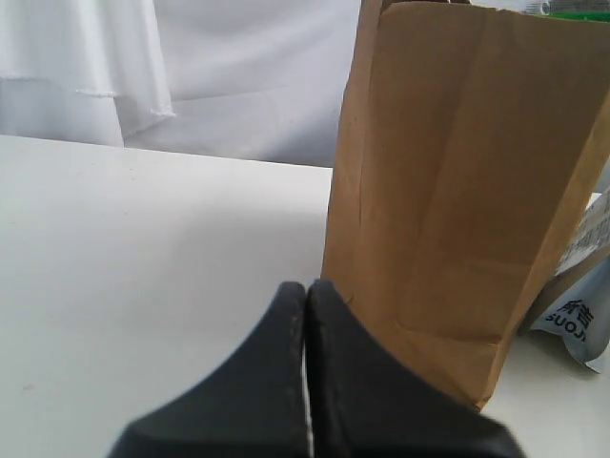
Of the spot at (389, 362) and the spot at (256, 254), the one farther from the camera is the spot at (256, 254).
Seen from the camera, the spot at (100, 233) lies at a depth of 503 mm.
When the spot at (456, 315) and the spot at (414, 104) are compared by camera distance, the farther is the spot at (456, 315).
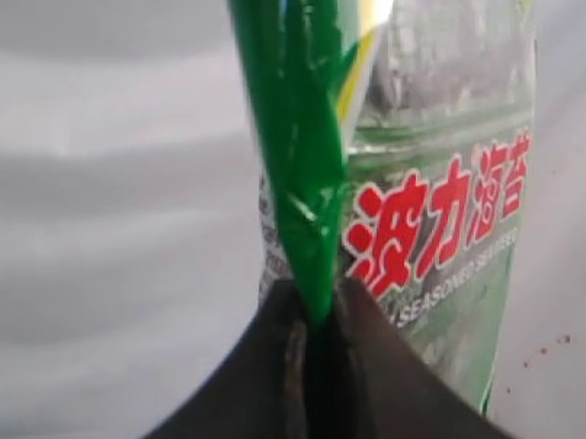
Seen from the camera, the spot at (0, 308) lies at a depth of 723 mm.
